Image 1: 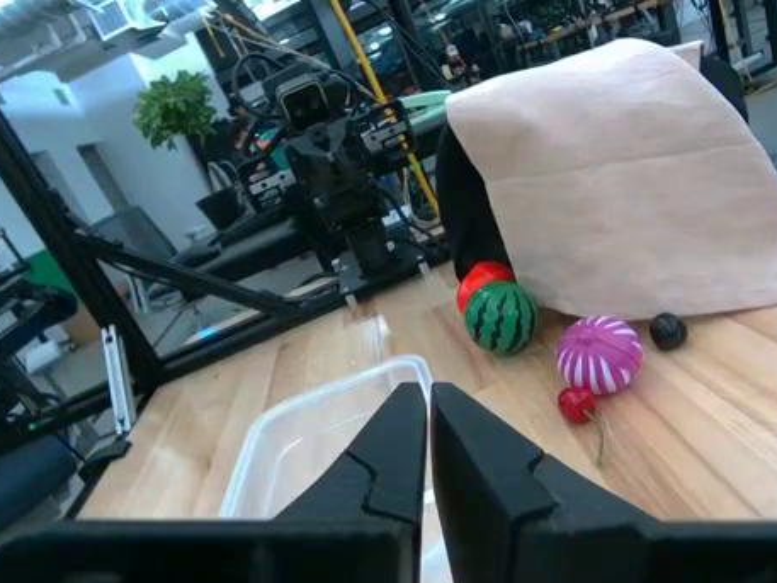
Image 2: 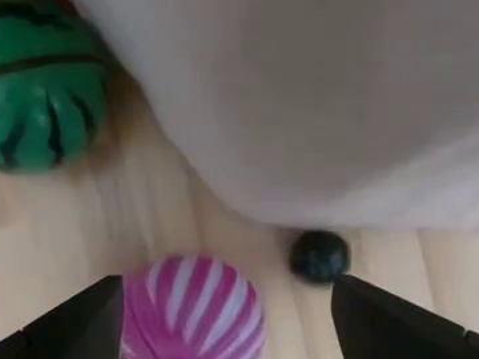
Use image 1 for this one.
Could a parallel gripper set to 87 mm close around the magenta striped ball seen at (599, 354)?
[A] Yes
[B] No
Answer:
[A]
